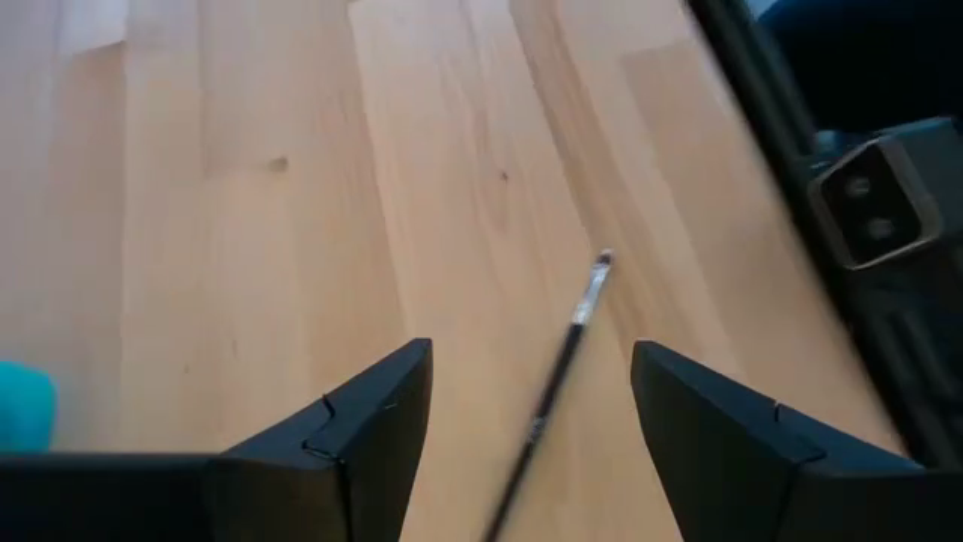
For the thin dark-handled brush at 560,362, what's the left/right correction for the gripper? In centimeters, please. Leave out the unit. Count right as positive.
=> 2.2
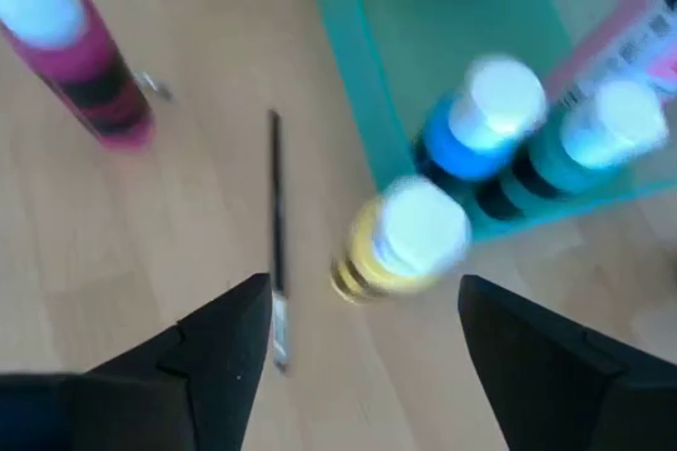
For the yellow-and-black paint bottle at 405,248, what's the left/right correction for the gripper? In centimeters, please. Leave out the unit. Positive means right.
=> 1.1
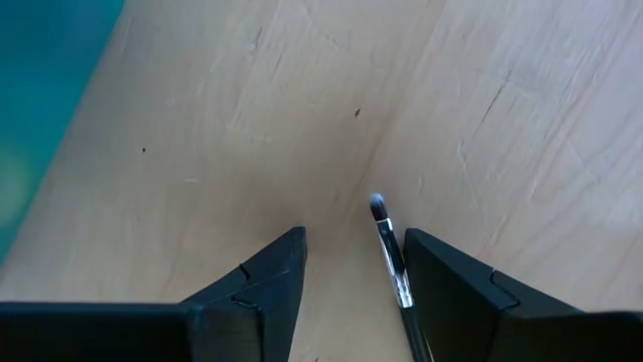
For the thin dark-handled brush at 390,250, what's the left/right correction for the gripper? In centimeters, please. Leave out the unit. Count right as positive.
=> 1.1
